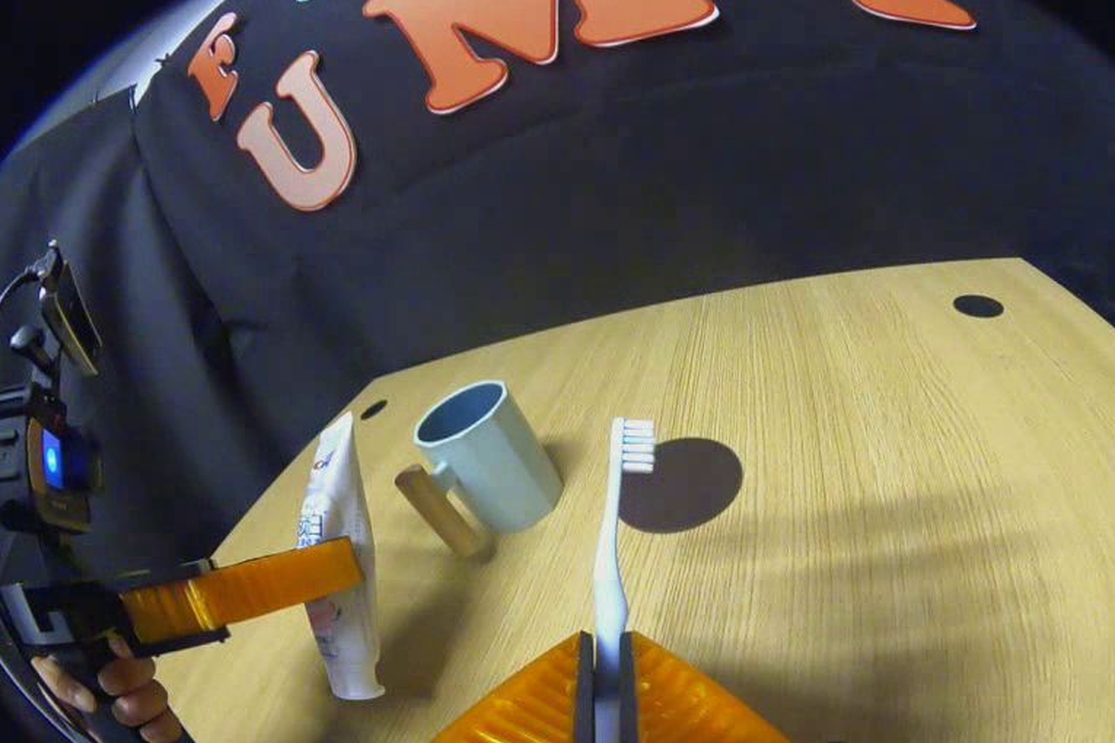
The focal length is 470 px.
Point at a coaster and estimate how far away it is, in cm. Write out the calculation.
Pixel: (684, 482)
Endpoints: (623, 485), (741, 485)
Size in the image = 741 − 623 = 118 px
Actual size ≈ 7.7 cm
Depth = focal length × actual size ÷ size in the image = 470 × 7.7 ÷ 118 = 30.7 cm
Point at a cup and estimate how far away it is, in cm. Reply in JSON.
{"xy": [487, 458], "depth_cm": 28.5}
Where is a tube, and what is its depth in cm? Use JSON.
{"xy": [349, 649], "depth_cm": 18.9}
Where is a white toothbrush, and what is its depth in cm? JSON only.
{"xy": [611, 595], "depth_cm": 14.5}
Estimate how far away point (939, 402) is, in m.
0.25
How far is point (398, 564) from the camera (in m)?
0.33
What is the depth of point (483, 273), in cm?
57.1
